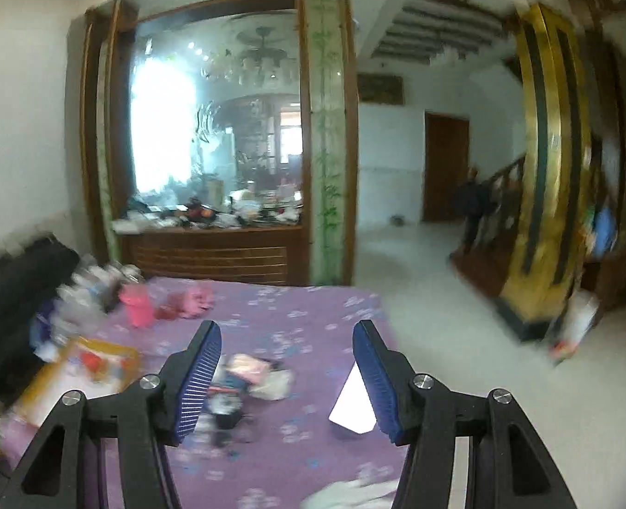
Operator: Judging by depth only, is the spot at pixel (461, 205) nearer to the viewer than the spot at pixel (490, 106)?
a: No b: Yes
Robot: b
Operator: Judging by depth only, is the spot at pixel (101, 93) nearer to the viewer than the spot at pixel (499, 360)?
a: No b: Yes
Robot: b
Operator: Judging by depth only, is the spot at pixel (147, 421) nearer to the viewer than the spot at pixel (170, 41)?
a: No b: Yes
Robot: b
